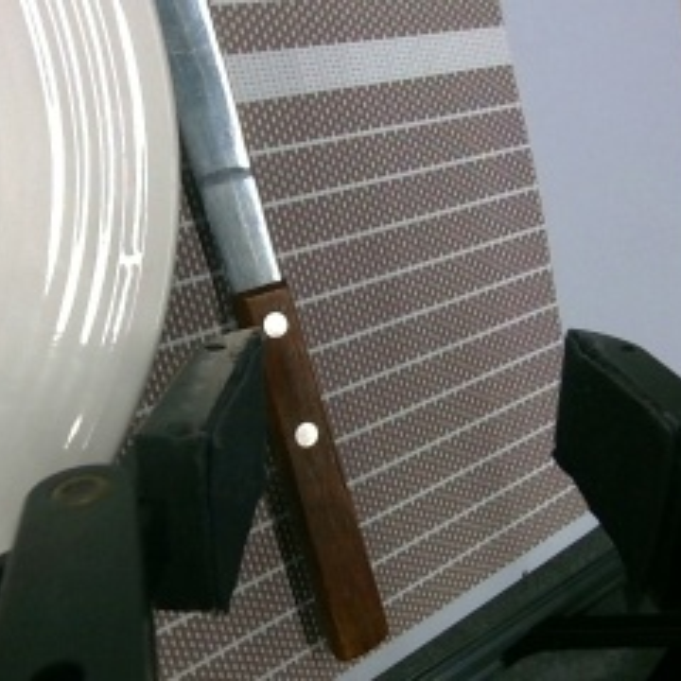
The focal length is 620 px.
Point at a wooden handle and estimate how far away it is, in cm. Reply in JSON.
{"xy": [302, 446], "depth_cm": 14.8}
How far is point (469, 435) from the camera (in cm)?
18.7
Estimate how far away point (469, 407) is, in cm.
18.6
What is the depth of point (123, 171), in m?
0.102
